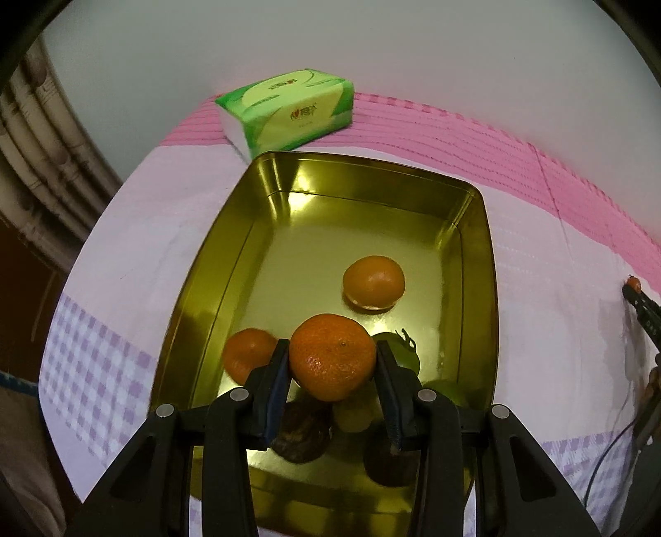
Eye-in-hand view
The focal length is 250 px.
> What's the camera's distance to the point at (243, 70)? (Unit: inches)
around 12.0in
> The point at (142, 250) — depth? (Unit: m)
around 0.199m
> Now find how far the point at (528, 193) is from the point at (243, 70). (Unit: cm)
around 46.4cm
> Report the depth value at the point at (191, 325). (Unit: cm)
around 13.9cm
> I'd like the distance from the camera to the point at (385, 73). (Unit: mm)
around 270mm
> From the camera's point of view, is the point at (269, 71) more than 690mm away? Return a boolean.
false
